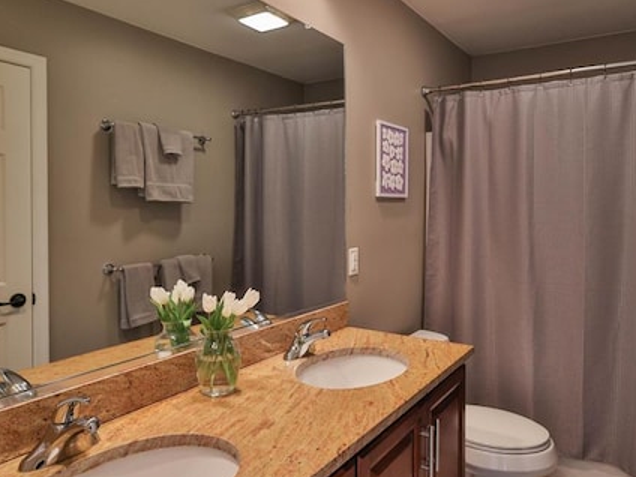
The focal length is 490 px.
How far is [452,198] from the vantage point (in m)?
2.55

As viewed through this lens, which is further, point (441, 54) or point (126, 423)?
point (441, 54)

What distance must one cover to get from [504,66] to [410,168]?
119cm

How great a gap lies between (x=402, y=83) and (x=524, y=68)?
3.62 ft

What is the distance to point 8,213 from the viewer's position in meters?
1.12

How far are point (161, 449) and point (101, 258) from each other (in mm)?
491

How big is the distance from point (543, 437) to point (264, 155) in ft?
5.28

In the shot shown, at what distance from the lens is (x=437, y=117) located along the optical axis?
8.33 ft

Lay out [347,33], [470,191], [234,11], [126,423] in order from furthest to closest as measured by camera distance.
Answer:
[470,191], [347,33], [234,11], [126,423]

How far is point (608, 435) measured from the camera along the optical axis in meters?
2.19

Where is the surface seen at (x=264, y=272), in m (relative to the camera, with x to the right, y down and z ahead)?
(-0.18, 0.12, 1.74)

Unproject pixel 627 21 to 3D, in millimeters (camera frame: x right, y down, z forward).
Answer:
(1712, -1200, 2456)

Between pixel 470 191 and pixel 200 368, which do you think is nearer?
pixel 200 368

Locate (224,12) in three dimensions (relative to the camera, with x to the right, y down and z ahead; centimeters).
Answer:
(-29, -72, 156)

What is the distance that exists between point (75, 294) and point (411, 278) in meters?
1.68

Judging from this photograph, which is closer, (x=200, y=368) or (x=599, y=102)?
(x=200, y=368)

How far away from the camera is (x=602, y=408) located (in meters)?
2.18

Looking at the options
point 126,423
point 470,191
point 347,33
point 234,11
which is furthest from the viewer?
point 470,191

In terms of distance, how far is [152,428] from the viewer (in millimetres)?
1184

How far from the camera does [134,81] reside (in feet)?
4.43

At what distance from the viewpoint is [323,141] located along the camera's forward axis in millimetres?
1956

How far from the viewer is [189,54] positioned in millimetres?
1492

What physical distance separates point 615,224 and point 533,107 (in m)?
0.68
